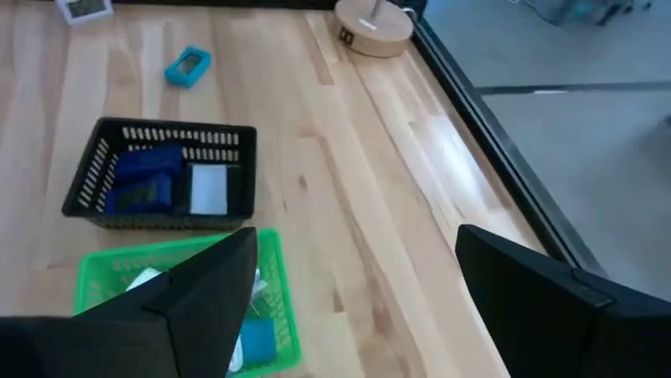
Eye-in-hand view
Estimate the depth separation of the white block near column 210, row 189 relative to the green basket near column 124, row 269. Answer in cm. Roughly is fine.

7 cm.

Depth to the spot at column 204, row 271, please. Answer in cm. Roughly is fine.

7 cm.

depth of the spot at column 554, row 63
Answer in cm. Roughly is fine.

250 cm.

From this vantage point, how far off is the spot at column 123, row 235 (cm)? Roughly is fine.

33 cm.

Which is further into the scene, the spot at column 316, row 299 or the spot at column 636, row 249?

The spot at column 636, row 249.

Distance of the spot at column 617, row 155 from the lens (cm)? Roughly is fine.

204 cm.

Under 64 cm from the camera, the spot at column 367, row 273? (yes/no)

Yes.

